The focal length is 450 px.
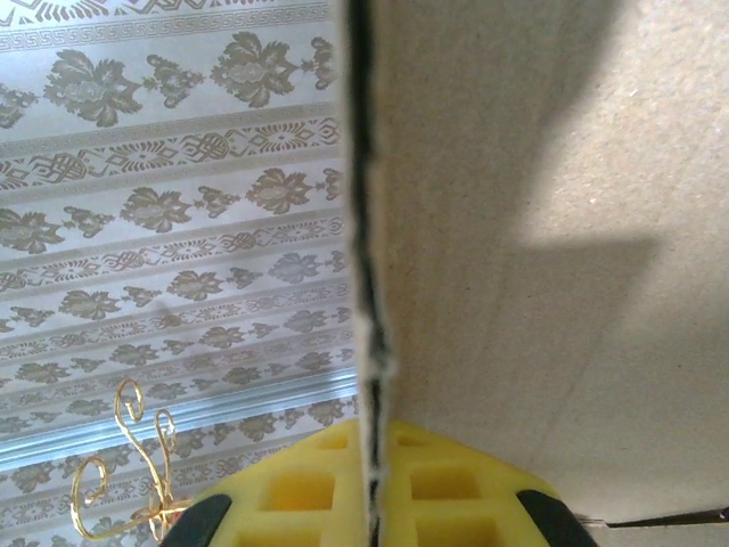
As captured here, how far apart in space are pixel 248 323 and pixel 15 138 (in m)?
0.386

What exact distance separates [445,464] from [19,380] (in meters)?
0.820

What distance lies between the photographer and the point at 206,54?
0.365 meters

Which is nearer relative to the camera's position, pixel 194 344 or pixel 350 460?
pixel 350 460

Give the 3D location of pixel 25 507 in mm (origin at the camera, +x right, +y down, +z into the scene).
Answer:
(-602, 412, 775)

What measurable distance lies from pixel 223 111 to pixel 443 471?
1.343 ft

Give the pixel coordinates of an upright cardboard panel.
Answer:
(547, 171)

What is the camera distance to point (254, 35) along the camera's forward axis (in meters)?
0.363

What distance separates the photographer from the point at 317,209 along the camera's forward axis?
0.533 m

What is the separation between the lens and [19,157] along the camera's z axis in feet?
1.306

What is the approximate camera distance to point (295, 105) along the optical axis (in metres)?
0.420

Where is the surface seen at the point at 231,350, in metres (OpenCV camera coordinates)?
(-0.229, 0.130, 0.747)

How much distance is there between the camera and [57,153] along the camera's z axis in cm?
40.3

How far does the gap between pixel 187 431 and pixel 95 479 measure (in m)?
0.173

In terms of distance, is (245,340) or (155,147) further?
(245,340)

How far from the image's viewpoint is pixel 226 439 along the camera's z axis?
2.766 ft

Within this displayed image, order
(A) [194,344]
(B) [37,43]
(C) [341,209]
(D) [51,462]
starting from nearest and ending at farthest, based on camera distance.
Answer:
1. (B) [37,43]
2. (C) [341,209]
3. (A) [194,344]
4. (D) [51,462]

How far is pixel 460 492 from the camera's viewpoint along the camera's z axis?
7.2 cm
